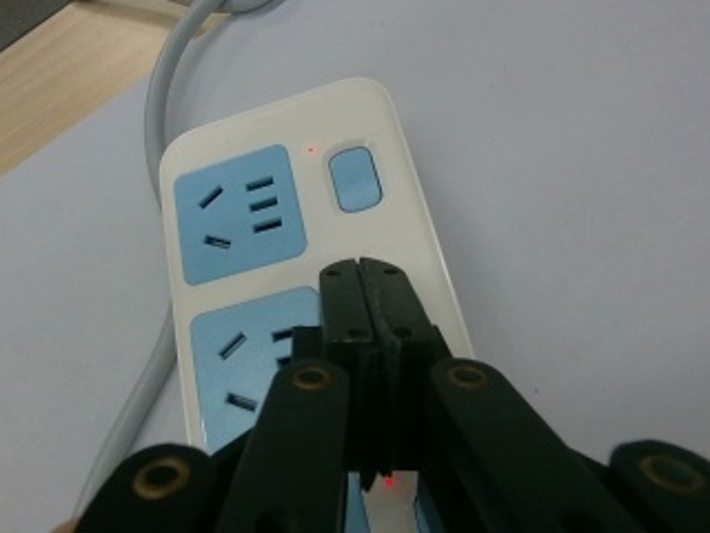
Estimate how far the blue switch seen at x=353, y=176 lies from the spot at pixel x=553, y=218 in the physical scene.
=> 6.3 cm
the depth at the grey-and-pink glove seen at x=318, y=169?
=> not found
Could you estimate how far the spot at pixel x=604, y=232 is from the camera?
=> 14.4 cm
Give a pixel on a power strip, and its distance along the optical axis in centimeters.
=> x=293, y=223, 12.6 cm
